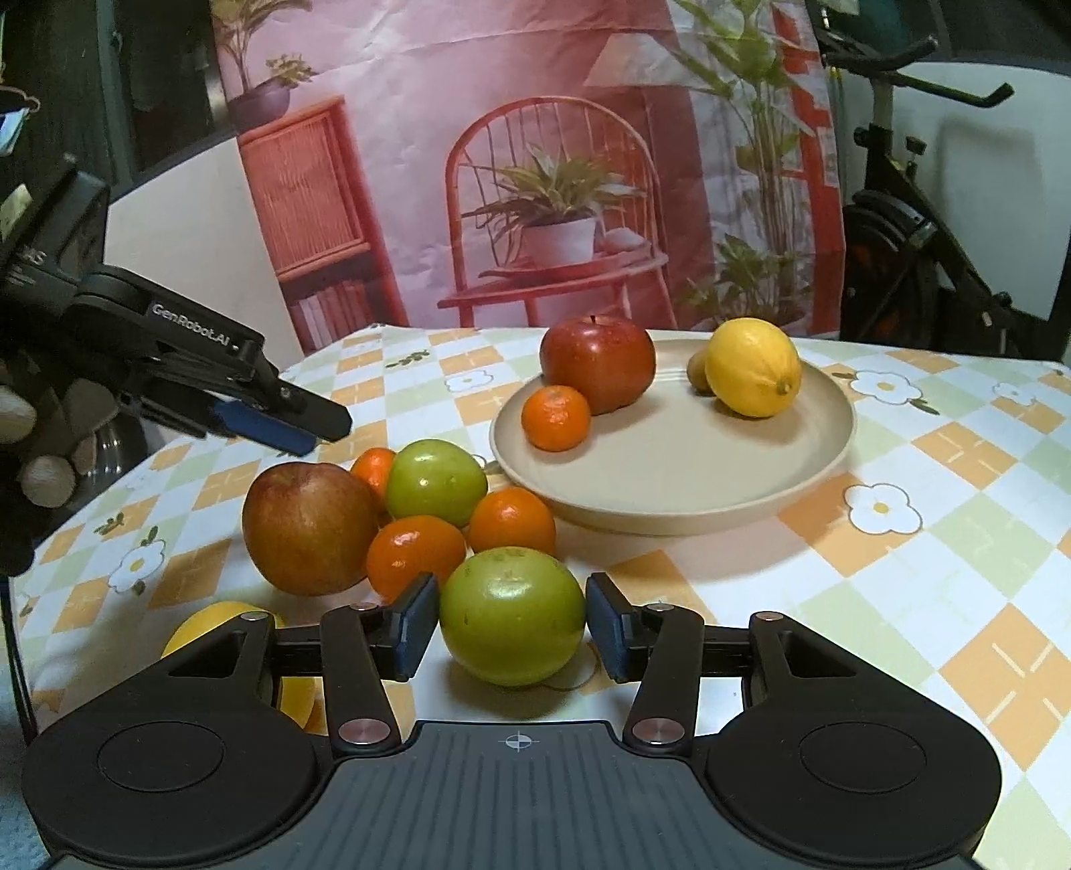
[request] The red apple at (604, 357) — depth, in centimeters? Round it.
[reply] 27 cm
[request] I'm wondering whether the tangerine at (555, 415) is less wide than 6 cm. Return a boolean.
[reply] true
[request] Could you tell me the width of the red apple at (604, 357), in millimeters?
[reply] 68 mm
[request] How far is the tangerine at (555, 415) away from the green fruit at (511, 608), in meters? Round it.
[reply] 0.16 m
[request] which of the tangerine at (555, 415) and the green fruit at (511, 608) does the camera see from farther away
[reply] the tangerine
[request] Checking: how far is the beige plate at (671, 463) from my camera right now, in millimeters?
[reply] 249 mm
